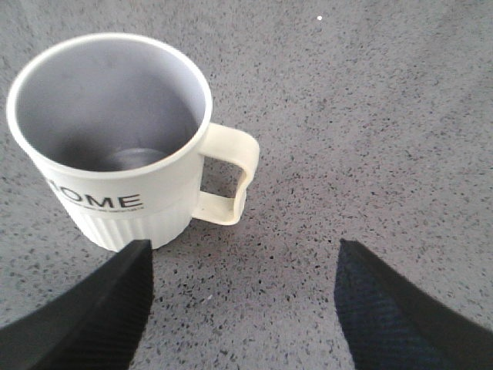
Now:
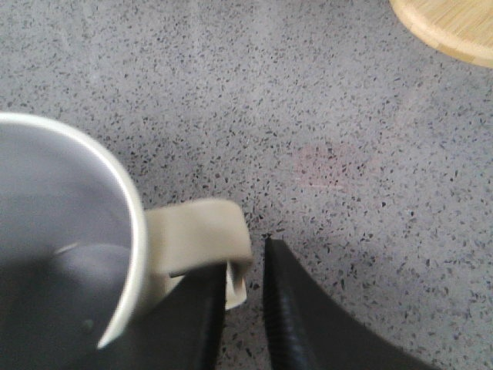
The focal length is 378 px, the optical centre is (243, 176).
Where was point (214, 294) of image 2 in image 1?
on the gripper
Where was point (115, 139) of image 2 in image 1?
out of view
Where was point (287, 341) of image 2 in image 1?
on the gripper
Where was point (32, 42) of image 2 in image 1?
out of view
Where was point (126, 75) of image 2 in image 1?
out of view
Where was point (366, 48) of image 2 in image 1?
out of view
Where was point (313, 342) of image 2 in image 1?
on the gripper
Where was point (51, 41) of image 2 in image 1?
out of view
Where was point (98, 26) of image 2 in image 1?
out of view
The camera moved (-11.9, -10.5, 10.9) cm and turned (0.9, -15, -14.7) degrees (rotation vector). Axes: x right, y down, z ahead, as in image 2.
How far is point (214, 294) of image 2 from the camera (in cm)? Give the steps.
Match in image 1: it moves with the camera, so can't triangulate
Depth by eye ~ 8.3 cm
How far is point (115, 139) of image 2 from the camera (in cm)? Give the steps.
Match in image 1: out of view, so can't triangulate
Depth by eye ~ 21.3 cm
